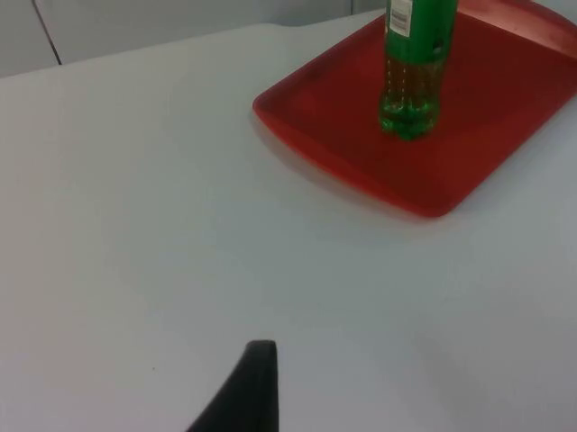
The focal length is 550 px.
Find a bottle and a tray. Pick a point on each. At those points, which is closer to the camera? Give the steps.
Bottle: pixel (419, 24), depth: about 47.5 cm
Tray: pixel (511, 67), depth: about 65.6 cm
Comparison: 47.5 < 65.6
Answer: bottle
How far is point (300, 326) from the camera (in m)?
0.447
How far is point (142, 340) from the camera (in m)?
0.446
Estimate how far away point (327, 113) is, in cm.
61.6
